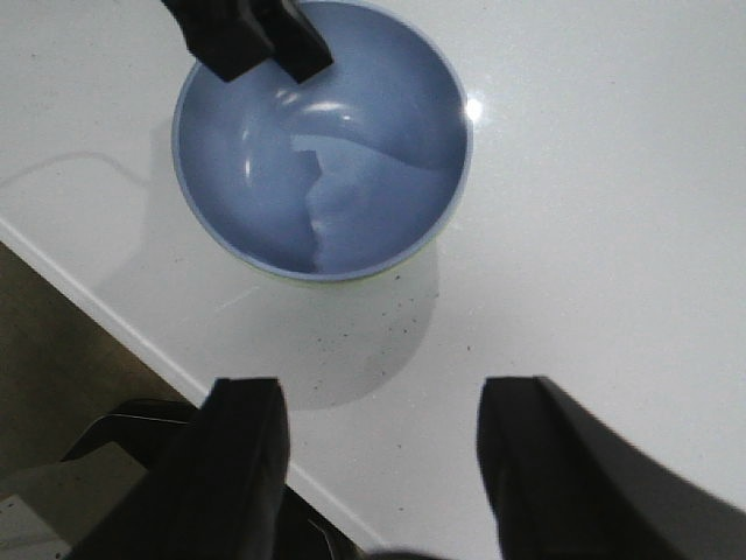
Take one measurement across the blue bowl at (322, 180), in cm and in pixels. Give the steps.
Actual size ≈ 13.5 cm
Edges: (200, 218), (452, 75)
Apparent size = √((452 − 200)² + (218 − 75)²) = 290 px
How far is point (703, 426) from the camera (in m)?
0.29
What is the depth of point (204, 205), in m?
0.26
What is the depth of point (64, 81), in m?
0.36
